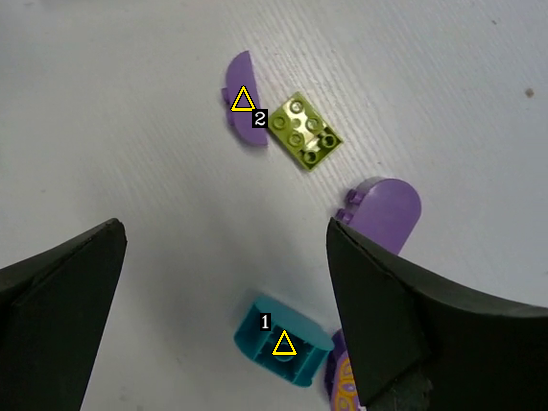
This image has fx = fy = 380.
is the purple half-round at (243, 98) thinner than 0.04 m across yep
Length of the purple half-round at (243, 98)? My estimate is 0.057 m.
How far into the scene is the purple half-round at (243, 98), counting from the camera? About 0.248 m from the camera.
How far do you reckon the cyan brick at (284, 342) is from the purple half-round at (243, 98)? They're about 0.162 m apart.
